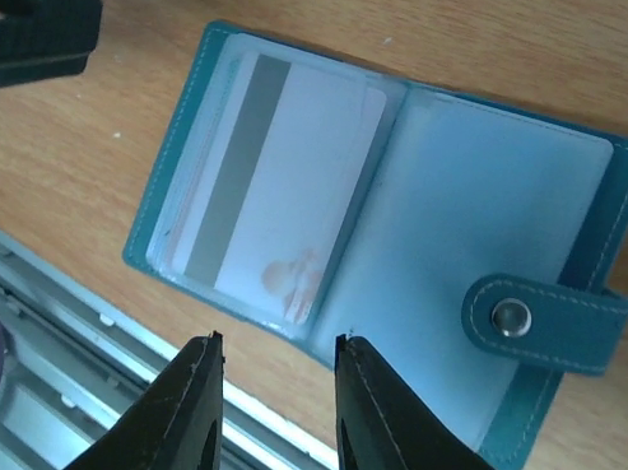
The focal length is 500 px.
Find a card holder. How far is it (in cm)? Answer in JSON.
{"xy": [328, 199], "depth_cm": 17.2}
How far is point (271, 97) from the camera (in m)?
0.179
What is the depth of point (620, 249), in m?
0.154
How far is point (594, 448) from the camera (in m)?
0.154
